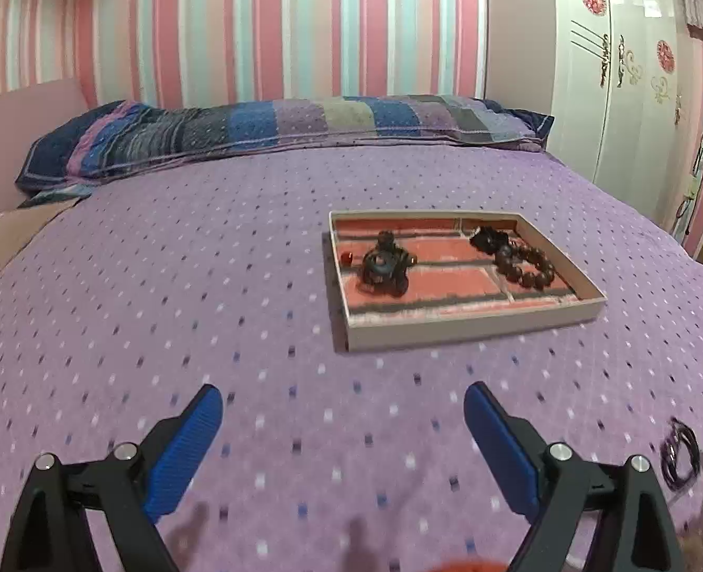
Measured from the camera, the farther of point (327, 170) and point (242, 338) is point (327, 170).
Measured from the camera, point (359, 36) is 129.0 cm away.
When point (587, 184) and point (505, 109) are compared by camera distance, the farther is point (505, 109).
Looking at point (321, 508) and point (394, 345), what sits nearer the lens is point (321, 508).
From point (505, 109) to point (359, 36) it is 82.7 cm.
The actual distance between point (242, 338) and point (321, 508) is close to 18.5 cm.
